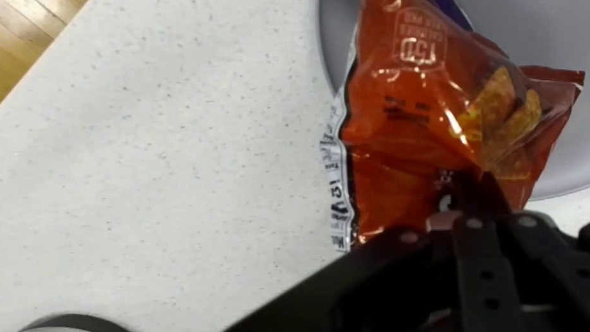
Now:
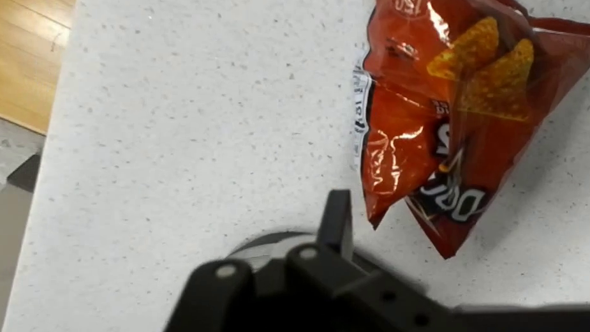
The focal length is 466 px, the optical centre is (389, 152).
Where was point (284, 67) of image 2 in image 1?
[104, 223]
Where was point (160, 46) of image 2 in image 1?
[14, 191]
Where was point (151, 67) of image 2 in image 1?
[4, 201]
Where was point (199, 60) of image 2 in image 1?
[42, 205]
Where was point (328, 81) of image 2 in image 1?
[134, 237]
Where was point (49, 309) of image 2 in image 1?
out of view
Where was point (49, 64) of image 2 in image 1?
out of view
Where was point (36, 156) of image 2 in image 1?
out of view
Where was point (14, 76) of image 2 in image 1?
out of view
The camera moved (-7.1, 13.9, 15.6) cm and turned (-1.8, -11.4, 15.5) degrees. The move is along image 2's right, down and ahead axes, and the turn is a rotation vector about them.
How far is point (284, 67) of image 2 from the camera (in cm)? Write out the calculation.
Match in image 1: (104, 223)
Lens distortion: small
With the camera's turn undone = (104, 223) rotated by (1.8, 11.4, -15.5) degrees = (243, 258)
Disparity in y = 258 - 67 = 191 px
Pixels from centre = 258 - 152 = 106 px
Depth = (focal length * move down - pixels from centre * move ahead) / disparity = (466 * 13.9 - 106 * 15.6) / 191 = (6477.4 - 1653.6) / 191 = 4823.8 / 191 = 25.3 cm
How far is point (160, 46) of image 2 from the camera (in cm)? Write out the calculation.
Match in image 1: (14, 191)
Lens distortion: small
With the camera's turn undone = (14, 191) rotated by (1.8, 11.4, -15.5) degrees = (166, 248)
Disparity in y = 248 - 46 = 202 px
Pixels from centre = 248 - 152 = 96 px
Depth = (focal length * move down - pixels from centre * move ahead) / disparity = (466 * 13.9 - 96 * 15.6) / 202 = (6477.4 - 1497.6) / 202 = 4979.8 / 202 = 24.7 cm
